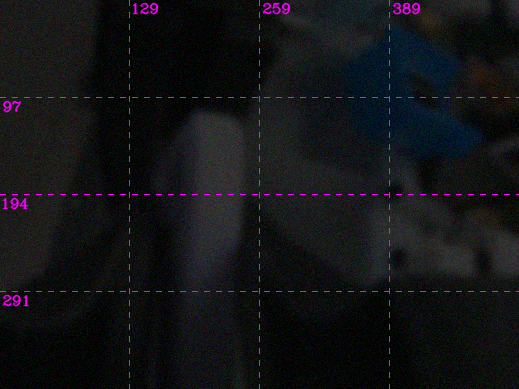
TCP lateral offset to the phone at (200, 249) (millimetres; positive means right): 2
